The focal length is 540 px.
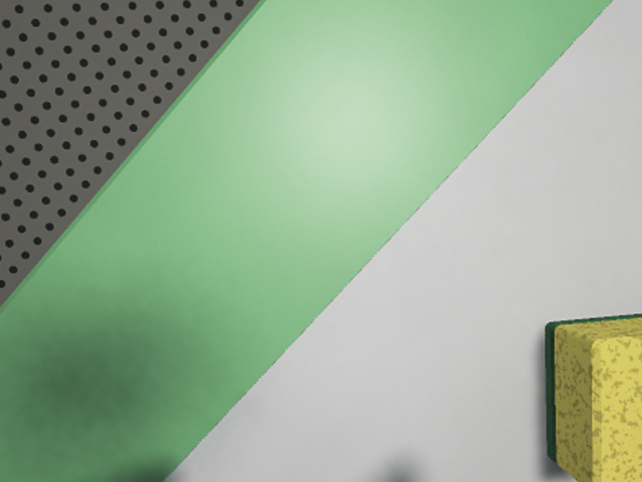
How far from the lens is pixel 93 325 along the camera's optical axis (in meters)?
0.19

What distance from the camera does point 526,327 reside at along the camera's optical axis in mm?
208

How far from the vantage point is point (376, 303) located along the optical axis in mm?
200

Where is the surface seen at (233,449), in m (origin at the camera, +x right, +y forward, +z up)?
(-0.032, 0.197, -0.076)

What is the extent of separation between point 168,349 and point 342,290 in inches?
2.58

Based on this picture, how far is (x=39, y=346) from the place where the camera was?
7.44 inches

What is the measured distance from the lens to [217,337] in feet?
0.64

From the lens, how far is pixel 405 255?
0.20 m

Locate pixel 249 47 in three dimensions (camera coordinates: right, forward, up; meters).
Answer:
(-0.025, 0.192, 0.067)

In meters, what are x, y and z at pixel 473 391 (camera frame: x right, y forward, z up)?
(0.059, 0.206, -0.059)

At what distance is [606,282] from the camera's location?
0.691 ft

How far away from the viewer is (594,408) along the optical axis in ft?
0.58

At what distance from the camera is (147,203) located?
191mm
